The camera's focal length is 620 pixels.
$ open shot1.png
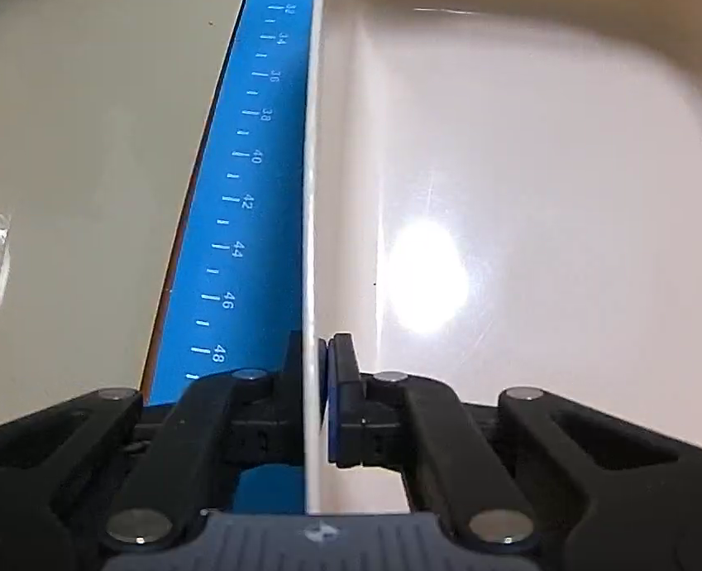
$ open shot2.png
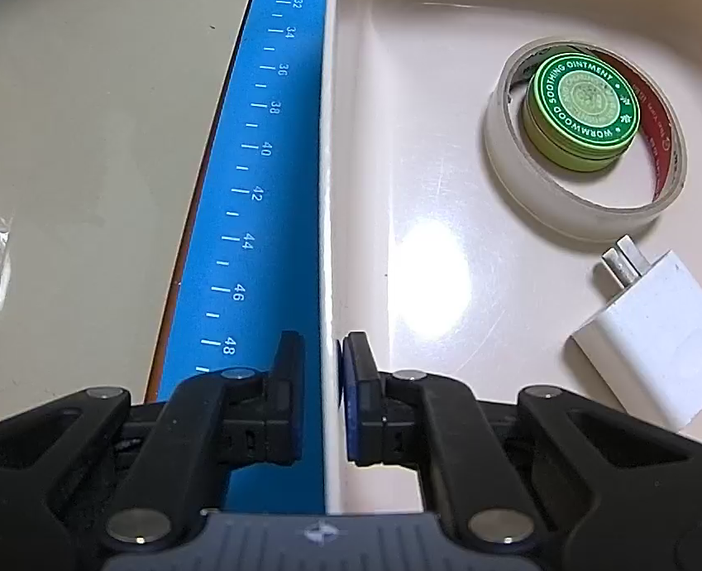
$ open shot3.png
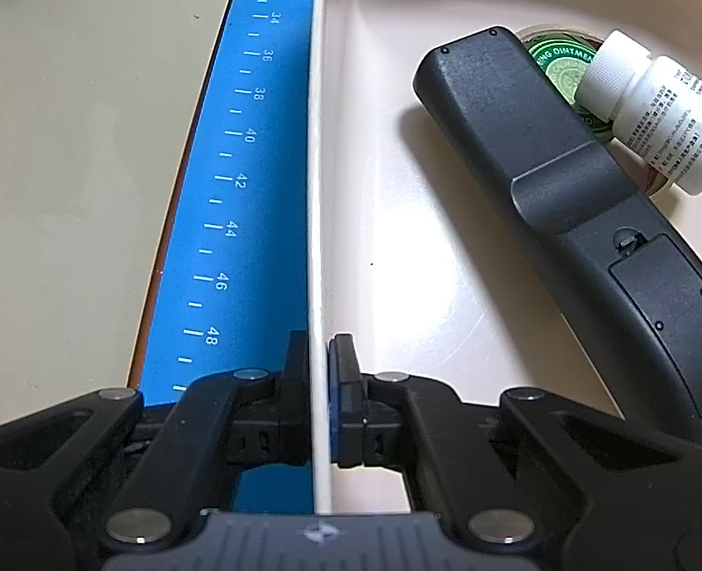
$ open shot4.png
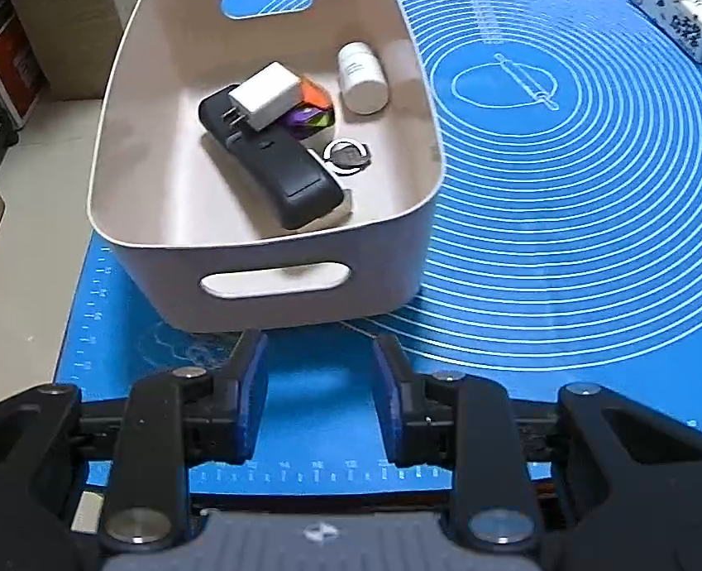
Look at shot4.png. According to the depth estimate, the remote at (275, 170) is 0.417m from the camera.
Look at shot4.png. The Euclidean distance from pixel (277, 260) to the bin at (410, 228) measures 0.071m.
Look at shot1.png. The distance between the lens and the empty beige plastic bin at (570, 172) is 0.246m.
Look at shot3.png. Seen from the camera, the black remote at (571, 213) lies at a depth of 0.186m.
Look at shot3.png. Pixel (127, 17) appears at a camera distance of 0.789m.
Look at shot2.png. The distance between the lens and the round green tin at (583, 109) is 0.232m.
